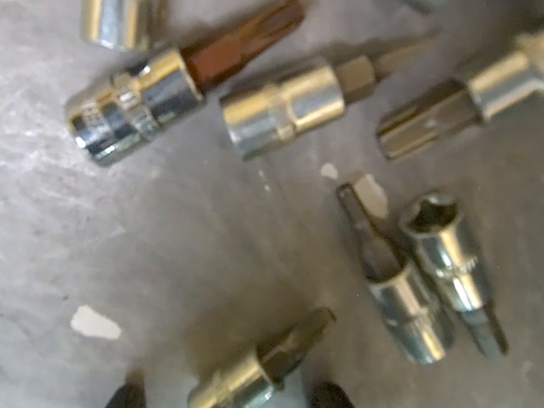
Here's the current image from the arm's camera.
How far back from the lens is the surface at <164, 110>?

~63mm.

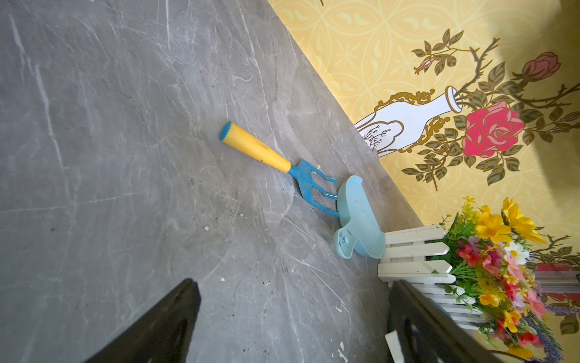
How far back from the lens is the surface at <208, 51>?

~281mm.

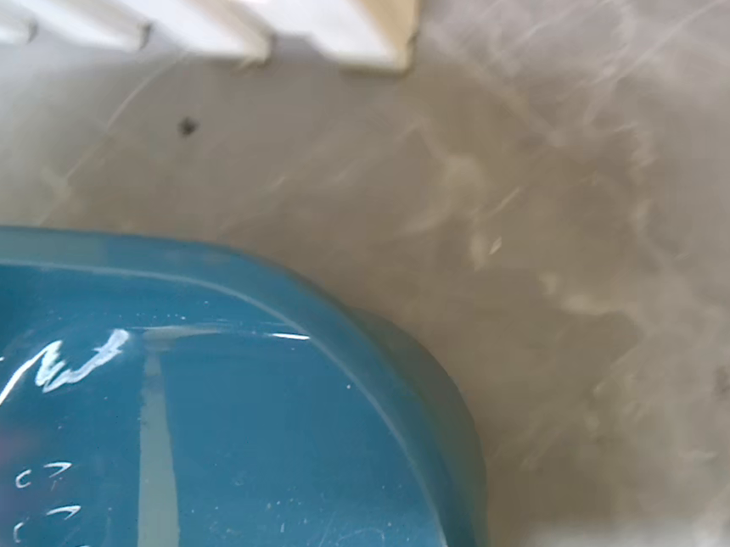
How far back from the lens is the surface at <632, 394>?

~127mm.

